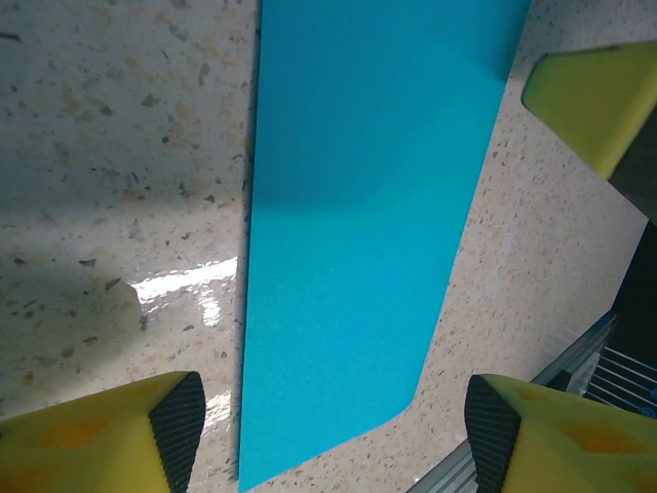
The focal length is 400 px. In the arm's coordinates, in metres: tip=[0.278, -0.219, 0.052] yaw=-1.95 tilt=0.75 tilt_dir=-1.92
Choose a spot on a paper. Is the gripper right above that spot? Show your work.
Paper: at (358, 205)
Where the gripper would land: (240, 315)
Offset right in the picture ≈ 0.049 m
Offset up in the picture ≈ 0.024 m
Picture right, in the arm's axes = (cos(yaw), sin(yaw)) = (cos(-1.95), sin(-1.95)) = (-0.370, -0.929)
Picture up, in the arm's axes = (-sin(yaw), cos(yaw)) = (0.929, -0.370)
Move = offset right * picture right + offset up * picture up = 0.049 * (-0.370, -0.929) + 0.024 * (0.929, -0.370) = (0.004, -0.054) m
Target = tip + move = (0.278, -0.219) + (0.004, -0.054) = (0.282, -0.273) m
Length of the move = sqrt(0.004^2 + (-0.054)^2) = 0.054 m
Lined up (within 0.02 m)? 0.054 >= 0.02, so no
